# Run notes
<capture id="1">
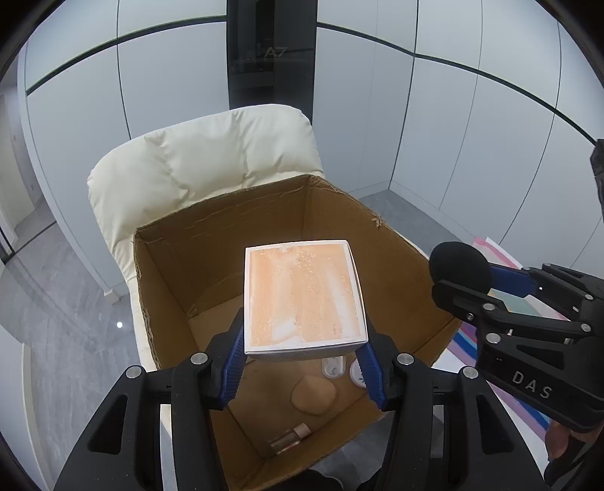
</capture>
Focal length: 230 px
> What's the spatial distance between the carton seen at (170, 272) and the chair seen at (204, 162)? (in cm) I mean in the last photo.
23.6
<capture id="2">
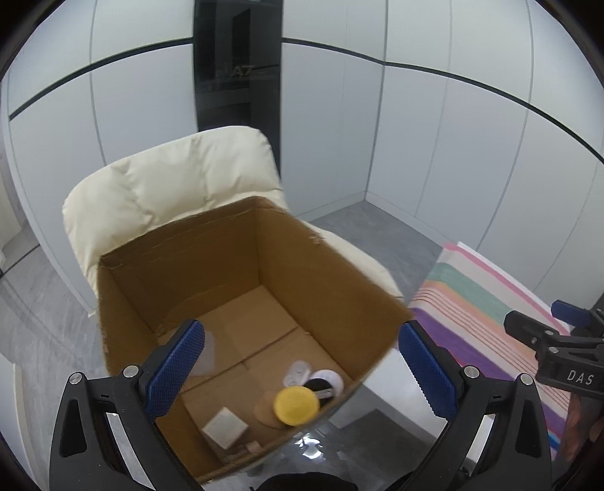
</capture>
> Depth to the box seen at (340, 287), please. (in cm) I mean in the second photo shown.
28.7
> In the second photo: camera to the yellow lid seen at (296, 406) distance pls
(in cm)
24.6
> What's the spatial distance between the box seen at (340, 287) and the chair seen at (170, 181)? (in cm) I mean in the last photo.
40.4
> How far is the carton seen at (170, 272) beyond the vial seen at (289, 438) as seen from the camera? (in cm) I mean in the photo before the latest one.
6.0
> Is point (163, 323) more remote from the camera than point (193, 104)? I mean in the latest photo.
No.
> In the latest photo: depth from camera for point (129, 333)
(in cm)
23.3
